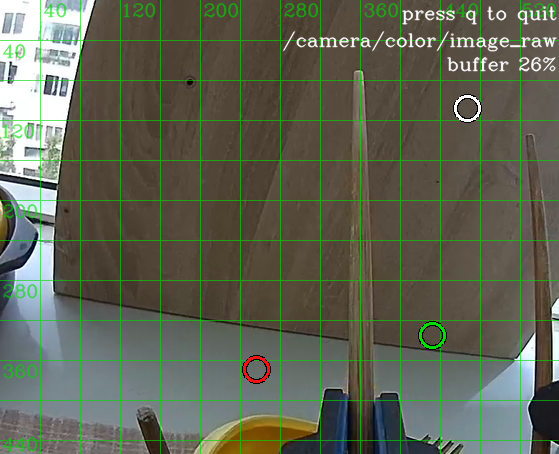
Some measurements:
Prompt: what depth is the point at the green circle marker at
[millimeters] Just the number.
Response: 458

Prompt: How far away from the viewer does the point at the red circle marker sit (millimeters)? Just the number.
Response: 377

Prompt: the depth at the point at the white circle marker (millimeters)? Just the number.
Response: 340

